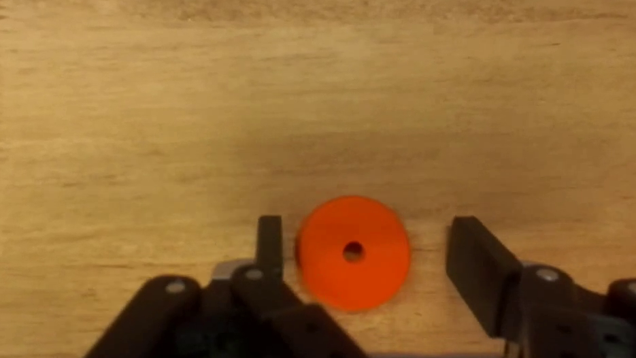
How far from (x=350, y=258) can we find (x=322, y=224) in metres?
0.016

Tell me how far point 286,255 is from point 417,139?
6.0 cm

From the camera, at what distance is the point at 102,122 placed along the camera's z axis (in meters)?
0.165

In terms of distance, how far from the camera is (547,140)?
0.179m

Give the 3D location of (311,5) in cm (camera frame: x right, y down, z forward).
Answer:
(-0.2, -5.9, 17.3)

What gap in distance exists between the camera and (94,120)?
16.5cm

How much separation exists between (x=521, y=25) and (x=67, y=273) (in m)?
0.177

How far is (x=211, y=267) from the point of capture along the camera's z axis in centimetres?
16.8

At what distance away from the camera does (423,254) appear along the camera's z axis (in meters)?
0.175

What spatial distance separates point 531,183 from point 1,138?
0.182 m

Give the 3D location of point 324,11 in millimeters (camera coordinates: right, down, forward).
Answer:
(2, -58, 173)

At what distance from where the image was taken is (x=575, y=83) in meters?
0.181

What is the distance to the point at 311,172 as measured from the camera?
0.172 metres

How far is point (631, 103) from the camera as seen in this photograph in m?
0.182

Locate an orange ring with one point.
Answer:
[354,219]
